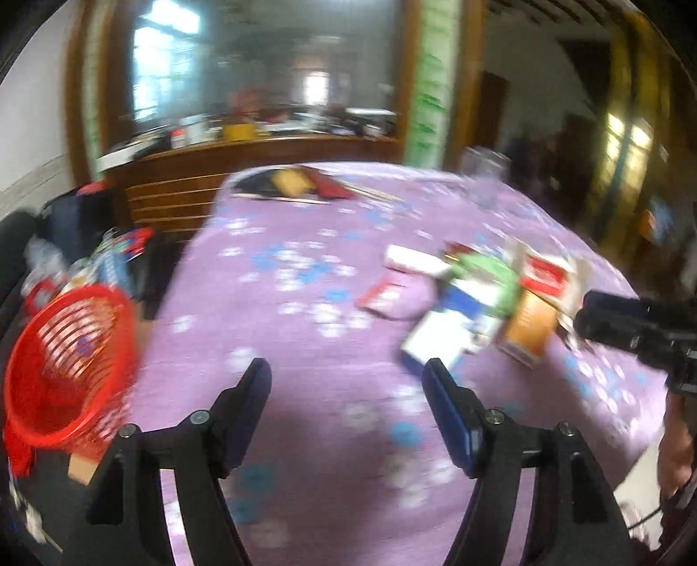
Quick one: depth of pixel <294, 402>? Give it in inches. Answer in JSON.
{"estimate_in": 7.6}
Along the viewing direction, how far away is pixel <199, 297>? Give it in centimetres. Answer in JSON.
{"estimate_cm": 27.4}
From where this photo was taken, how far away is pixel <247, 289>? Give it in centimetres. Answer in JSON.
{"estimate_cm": 29.4}
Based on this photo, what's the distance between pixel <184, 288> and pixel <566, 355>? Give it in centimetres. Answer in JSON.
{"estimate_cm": 47.1}
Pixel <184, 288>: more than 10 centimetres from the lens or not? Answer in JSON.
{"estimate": true}
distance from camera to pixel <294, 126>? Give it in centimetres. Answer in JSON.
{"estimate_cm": 82.4}
